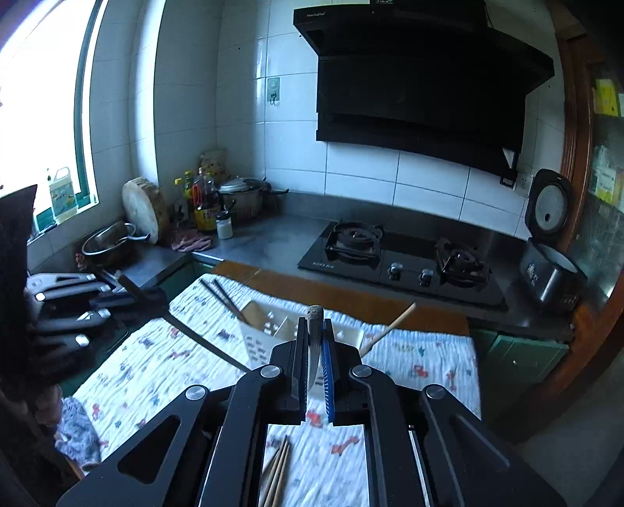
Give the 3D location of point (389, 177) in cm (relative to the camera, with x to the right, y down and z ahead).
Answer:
(34.9, -39.3, 98.4)

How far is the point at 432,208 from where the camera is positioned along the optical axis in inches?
38.32

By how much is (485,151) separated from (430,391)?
3.494 ft

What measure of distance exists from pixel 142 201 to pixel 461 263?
1257 millimetres

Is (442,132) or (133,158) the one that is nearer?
(442,132)

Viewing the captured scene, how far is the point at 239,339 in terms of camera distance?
0.50 meters

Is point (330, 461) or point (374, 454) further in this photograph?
point (330, 461)

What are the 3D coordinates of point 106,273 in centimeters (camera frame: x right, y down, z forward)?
(-81.0, 2.9, 69.6)

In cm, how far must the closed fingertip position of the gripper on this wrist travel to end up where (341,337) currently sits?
25.5

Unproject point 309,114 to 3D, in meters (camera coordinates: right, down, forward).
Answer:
(-0.007, -0.696, 0.953)

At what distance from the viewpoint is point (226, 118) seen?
3.553 feet

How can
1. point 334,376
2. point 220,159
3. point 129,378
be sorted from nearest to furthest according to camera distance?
1. point 334,376
2. point 129,378
3. point 220,159

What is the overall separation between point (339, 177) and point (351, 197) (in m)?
0.11

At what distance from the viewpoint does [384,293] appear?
2.234 ft

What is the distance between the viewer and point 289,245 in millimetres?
925

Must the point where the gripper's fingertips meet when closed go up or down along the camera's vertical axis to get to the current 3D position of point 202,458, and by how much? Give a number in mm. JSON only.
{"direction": "down", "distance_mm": 21}

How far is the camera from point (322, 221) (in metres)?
1.13

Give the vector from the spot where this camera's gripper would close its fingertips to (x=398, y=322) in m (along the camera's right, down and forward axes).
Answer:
(0.115, 0.038, 0.169)

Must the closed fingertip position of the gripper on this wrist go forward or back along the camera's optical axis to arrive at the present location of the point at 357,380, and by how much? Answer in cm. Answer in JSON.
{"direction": "back", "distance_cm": 5.4}

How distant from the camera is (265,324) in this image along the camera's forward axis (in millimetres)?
418

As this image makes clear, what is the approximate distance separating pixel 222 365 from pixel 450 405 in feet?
1.53

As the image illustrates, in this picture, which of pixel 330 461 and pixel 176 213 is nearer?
pixel 330 461

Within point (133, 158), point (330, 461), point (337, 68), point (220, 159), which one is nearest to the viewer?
point (330, 461)

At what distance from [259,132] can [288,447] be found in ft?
4.12

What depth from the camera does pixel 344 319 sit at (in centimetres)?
55.8

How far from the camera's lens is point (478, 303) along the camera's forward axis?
2.080 ft

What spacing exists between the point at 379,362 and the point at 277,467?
287 mm
